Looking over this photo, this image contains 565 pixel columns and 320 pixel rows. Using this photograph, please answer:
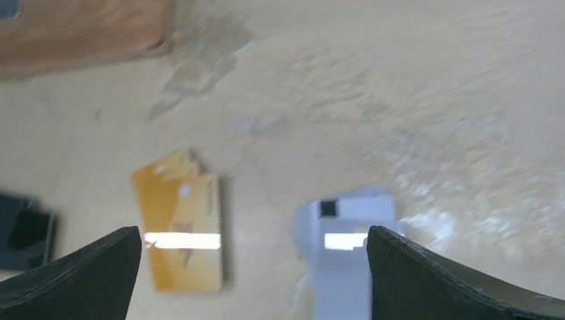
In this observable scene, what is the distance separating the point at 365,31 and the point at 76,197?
280 millimetres

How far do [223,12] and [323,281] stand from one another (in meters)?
0.238

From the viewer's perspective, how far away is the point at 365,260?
0.248 m

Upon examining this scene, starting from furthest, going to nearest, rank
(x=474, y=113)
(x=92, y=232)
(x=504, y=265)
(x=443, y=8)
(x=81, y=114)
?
(x=81, y=114), (x=92, y=232), (x=443, y=8), (x=474, y=113), (x=504, y=265)

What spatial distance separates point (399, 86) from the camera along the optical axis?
28.7 cm

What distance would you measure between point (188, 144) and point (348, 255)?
0.510 ft

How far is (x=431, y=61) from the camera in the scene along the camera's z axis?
286mm

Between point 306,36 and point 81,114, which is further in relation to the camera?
point 81,114

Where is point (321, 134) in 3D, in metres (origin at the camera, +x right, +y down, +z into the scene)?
(0.028, -0.019, 0.292)

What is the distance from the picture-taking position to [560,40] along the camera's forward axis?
270 millimetres

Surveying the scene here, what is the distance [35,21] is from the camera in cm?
37.1

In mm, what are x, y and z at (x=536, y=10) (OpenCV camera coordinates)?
(175, -104, 278)

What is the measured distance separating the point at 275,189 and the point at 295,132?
0.151 ft

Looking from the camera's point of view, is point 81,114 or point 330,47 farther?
point 81,114

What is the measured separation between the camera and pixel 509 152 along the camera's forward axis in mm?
261

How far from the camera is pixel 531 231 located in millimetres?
247

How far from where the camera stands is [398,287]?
4.52 inches

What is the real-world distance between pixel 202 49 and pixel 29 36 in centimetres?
18.8

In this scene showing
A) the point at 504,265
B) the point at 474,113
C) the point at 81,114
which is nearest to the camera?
the point at 504,265

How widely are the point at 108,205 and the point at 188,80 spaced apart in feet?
0.417

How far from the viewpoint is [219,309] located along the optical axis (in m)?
0.278

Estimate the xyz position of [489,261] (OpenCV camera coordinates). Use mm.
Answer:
(130, 64, 248)

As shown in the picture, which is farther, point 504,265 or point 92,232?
point 92,232
